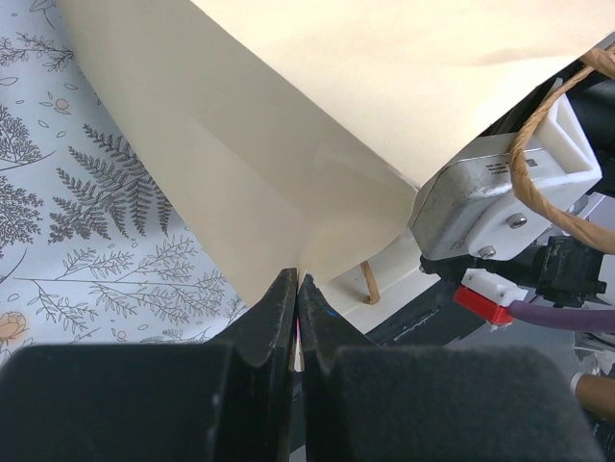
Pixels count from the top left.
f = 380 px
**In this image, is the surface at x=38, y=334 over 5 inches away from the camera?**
Yes

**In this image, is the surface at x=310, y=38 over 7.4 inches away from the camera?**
No

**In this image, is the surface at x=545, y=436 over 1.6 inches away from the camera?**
No

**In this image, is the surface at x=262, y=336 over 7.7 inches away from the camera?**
No

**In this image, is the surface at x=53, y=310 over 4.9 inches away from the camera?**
Yes

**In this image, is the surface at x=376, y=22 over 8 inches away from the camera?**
No

